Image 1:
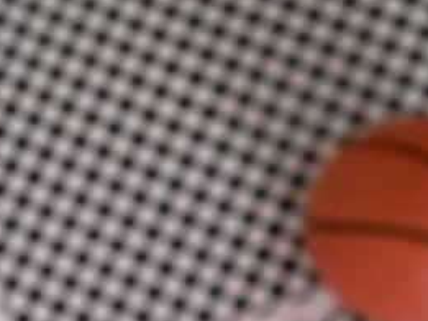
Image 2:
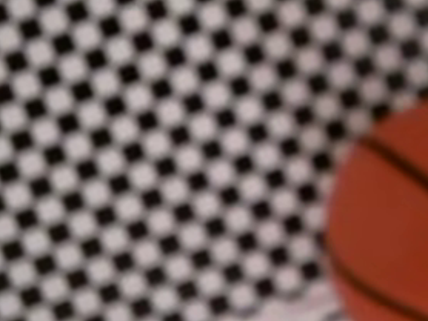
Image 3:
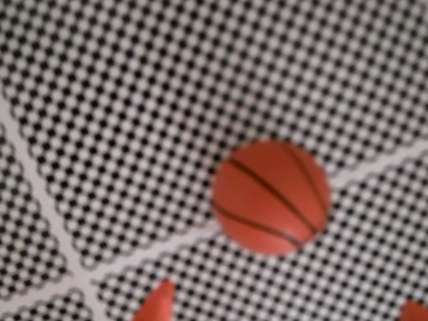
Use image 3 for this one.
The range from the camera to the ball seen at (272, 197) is 11.7 cm.
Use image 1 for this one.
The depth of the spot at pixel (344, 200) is 16.2 cm.
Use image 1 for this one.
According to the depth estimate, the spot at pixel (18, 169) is 20.2 cm from the camera.
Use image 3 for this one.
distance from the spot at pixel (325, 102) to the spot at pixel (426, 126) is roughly 7.5 cm
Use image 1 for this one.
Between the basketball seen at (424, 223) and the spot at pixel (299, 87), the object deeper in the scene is the spot at pixel (299, 87).
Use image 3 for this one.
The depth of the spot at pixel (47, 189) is 16.9 cm.
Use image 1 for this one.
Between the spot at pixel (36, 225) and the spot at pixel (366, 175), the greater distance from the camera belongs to the spot at pixel (36, 225).
